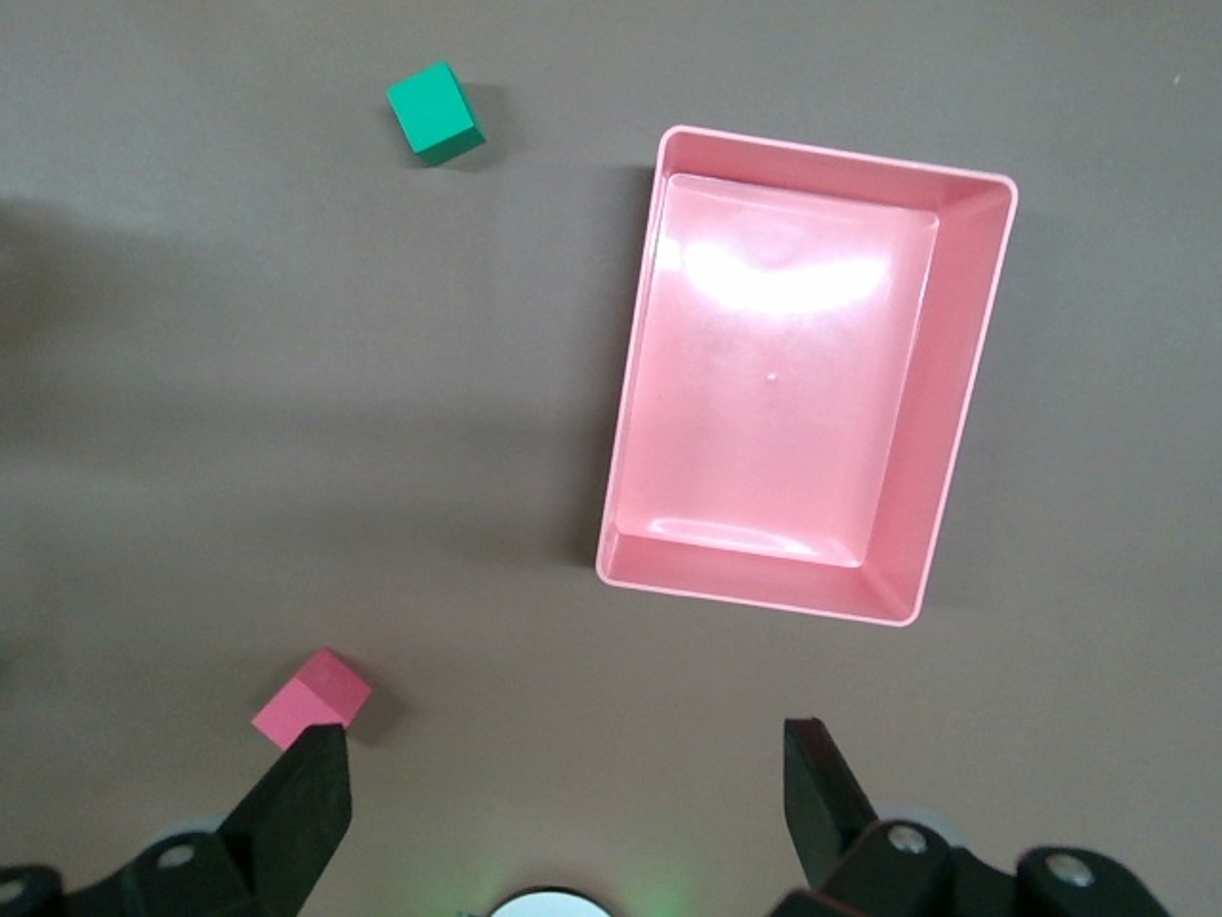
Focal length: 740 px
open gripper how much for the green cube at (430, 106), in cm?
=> 5.1 cm
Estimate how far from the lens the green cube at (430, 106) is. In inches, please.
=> 20.7 in
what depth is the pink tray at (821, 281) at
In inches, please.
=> 23.3 in
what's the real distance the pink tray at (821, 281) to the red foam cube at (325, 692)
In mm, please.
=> 536 mm
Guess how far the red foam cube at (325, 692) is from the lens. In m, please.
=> 0.626 m
